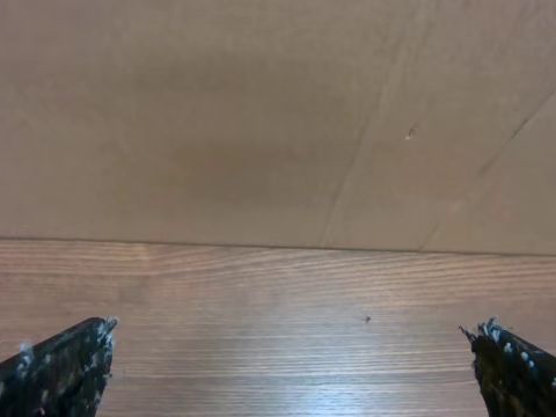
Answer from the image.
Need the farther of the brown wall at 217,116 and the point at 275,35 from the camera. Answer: brown wall at 217,116
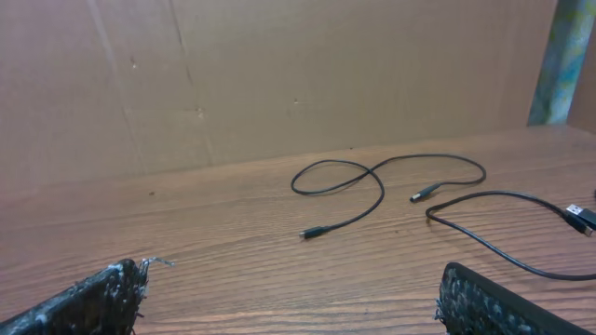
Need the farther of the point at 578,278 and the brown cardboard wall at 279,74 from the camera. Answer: brown cardboard wall at 279,74
